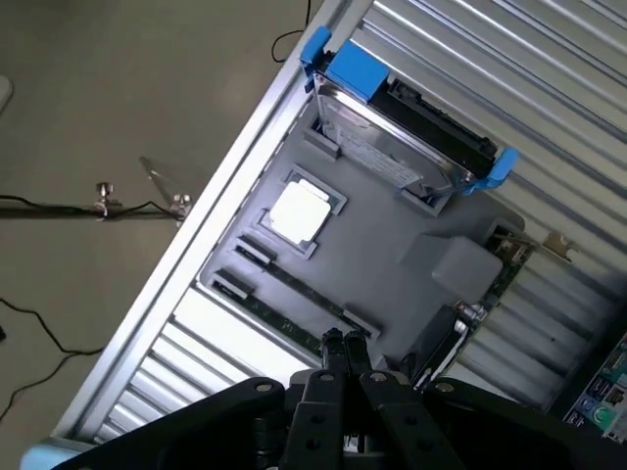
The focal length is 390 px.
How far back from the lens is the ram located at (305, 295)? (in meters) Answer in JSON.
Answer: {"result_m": 0.337}
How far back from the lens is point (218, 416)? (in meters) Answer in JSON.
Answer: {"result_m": 0.090}
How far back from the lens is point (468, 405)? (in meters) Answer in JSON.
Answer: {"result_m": 0.096}
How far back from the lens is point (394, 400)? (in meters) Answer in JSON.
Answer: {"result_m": 0.098}
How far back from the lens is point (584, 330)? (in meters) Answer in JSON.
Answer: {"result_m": 0.335}
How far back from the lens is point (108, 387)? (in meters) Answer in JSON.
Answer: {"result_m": 0.364}
